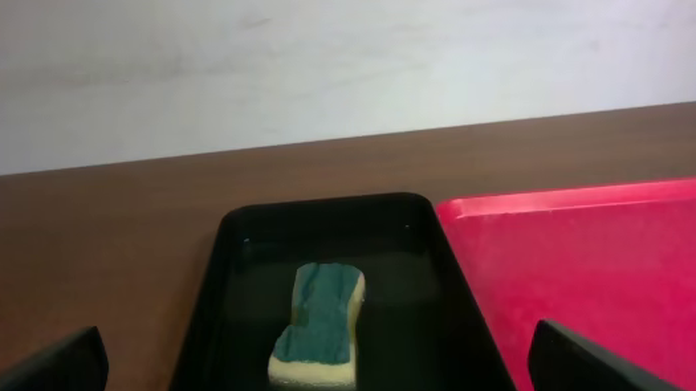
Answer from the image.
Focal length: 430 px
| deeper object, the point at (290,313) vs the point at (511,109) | The point at (511,109). |
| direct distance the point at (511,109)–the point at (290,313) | 478 millimeters. |
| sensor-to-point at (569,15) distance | 588 millimeters. |
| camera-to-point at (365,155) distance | 583 millimeters. |
